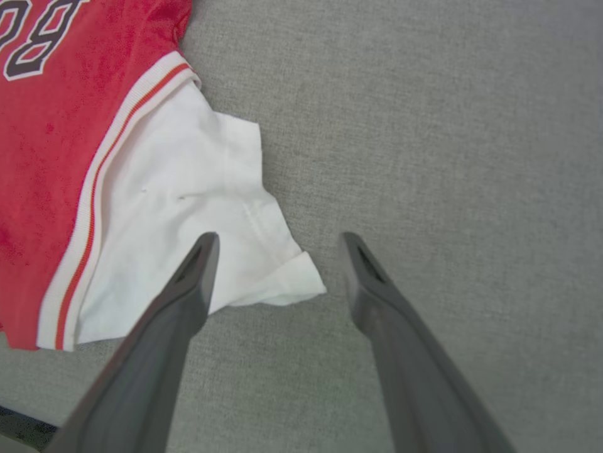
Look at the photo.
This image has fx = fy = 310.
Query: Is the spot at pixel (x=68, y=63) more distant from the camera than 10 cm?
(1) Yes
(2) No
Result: (1) Yes
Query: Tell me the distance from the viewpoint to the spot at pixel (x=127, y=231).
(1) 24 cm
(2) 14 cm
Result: (2) 14 cm
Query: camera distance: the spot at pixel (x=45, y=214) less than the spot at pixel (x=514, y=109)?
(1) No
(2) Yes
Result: (2) Yes
